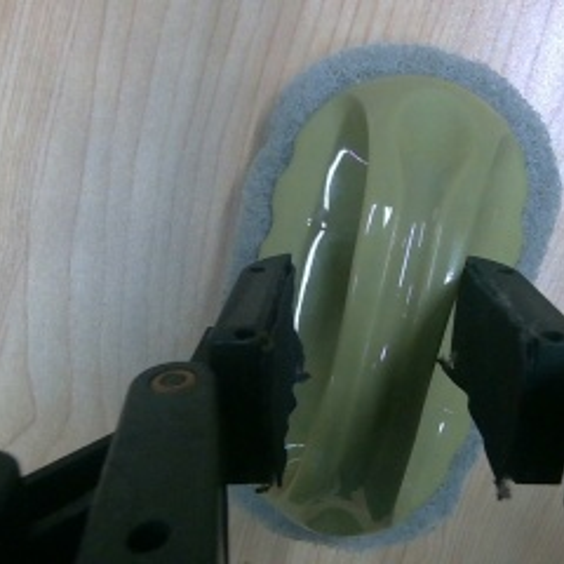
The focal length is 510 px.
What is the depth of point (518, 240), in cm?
11.9
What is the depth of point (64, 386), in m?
0.17
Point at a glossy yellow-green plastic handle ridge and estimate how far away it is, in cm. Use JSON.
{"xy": [400, 191], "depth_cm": 9.4}
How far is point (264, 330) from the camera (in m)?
0.08
